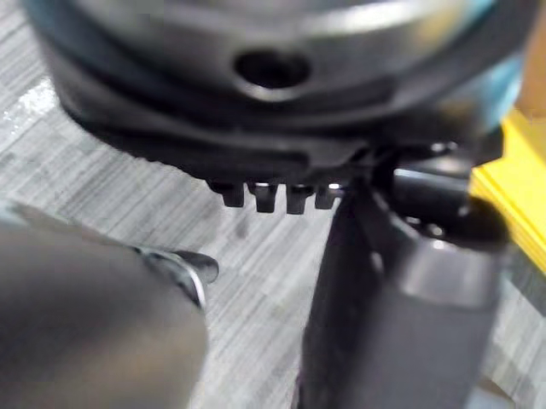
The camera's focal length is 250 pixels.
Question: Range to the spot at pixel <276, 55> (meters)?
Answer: around 0.039 m

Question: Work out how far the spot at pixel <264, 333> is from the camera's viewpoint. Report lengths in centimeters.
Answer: around 53.5 cm

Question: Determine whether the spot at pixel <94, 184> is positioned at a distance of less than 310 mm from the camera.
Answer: no

